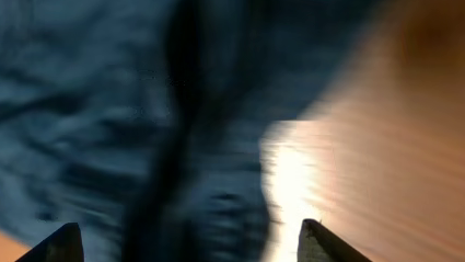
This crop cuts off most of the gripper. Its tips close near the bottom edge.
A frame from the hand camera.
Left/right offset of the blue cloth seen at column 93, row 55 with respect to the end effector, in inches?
My estimate is 2 in to the left.
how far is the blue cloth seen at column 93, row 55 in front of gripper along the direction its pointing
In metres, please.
About 0.10 m.
